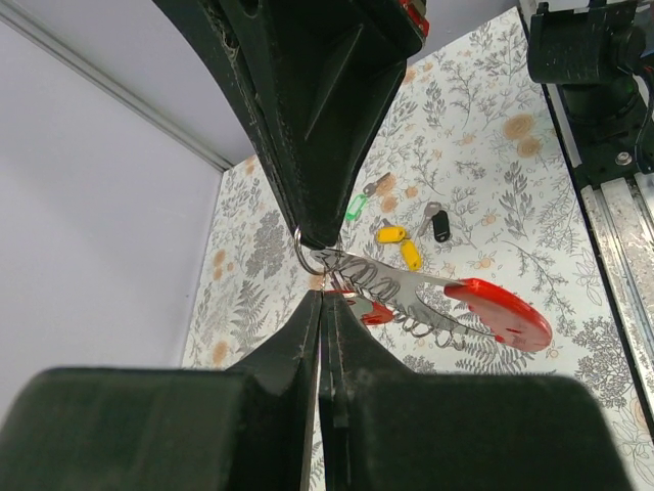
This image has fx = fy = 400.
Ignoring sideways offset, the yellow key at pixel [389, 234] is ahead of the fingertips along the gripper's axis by 30.1 centimetres.
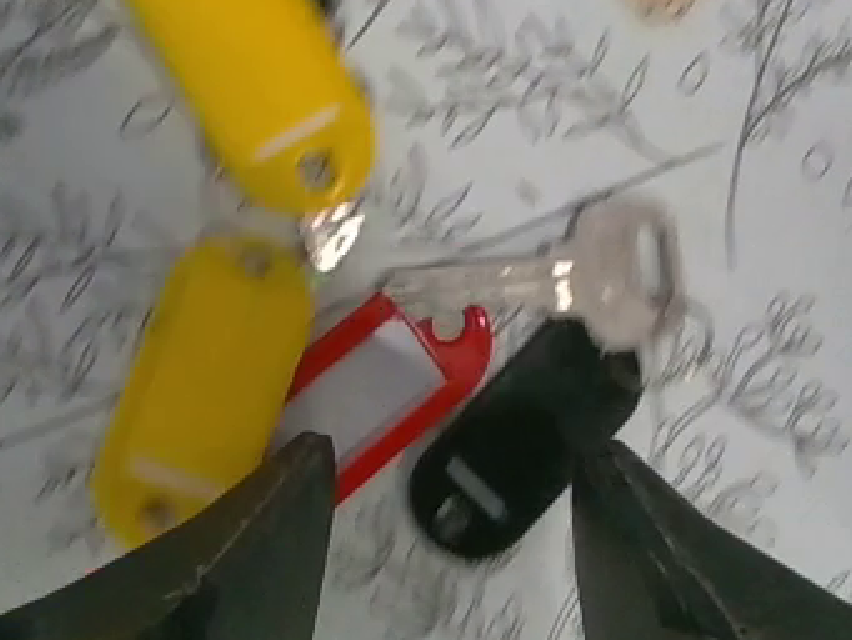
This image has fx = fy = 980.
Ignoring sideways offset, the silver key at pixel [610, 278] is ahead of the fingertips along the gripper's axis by 3.4 centimetres.
